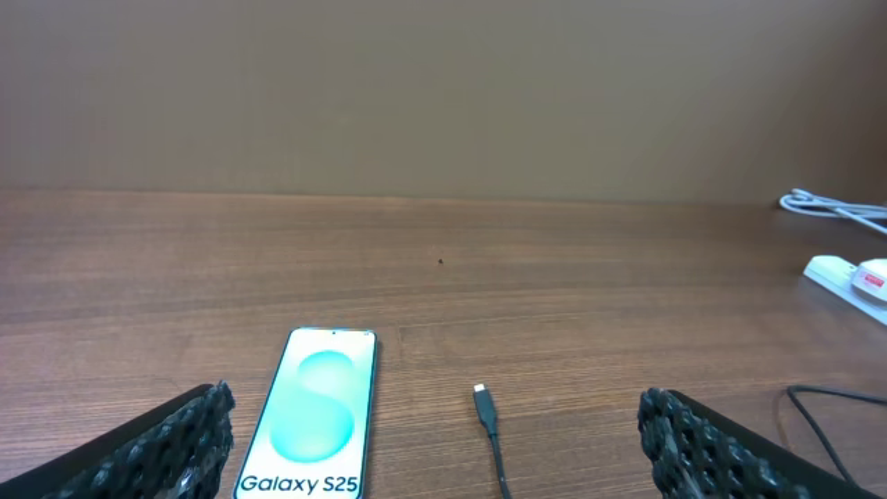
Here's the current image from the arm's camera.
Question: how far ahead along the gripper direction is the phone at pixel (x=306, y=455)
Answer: approx. 11.3 centimetres

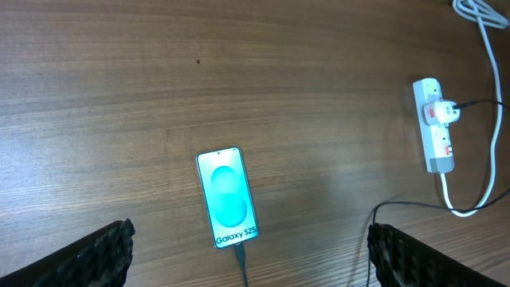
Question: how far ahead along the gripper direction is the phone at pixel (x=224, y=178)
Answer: approx. 26.4 centimetres

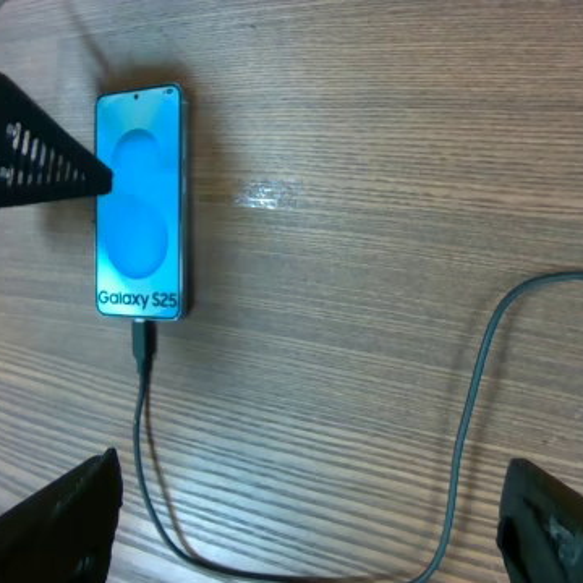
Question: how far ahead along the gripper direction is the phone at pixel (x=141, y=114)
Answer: approx. 27.0 centimetres

